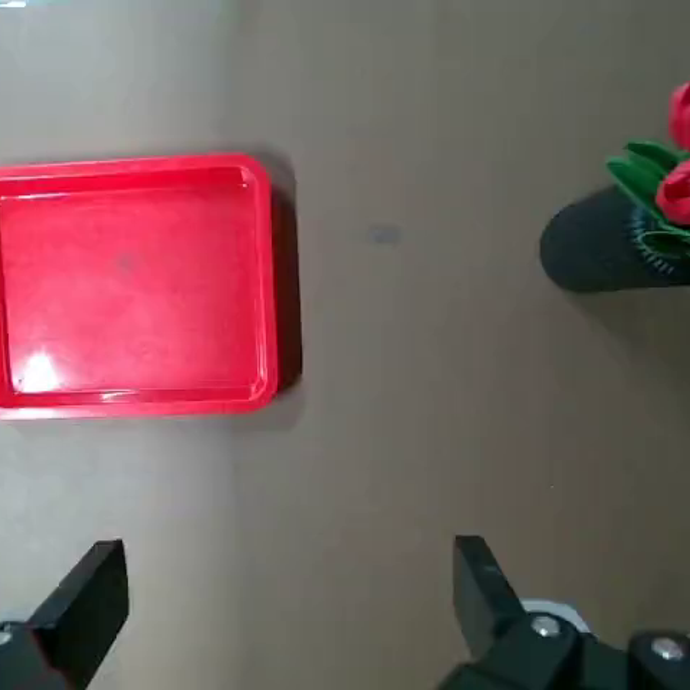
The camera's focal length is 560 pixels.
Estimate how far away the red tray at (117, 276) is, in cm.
57.8
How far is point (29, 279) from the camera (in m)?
0.61
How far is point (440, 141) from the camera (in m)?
0.58
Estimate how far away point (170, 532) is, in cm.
62.0
